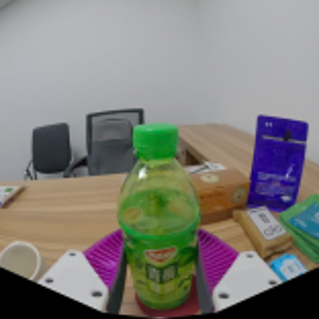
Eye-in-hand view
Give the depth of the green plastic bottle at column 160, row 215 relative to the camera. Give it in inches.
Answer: around 3.7 inches
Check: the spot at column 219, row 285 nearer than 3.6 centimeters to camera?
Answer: no
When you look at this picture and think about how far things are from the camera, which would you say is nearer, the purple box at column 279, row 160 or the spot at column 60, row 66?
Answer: the purple box at column 279, row 160
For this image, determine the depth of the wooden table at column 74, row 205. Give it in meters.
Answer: around 0.375 meters
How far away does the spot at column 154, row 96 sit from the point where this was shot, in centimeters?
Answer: around 151.1 centimeters
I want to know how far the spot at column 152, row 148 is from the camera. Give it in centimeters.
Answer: around 9.8 centimeters
